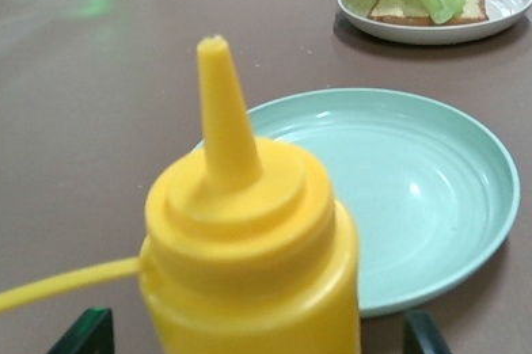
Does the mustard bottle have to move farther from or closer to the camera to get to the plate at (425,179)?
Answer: farther
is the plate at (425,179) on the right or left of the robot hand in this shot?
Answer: right
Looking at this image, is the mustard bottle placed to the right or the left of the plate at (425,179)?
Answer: left
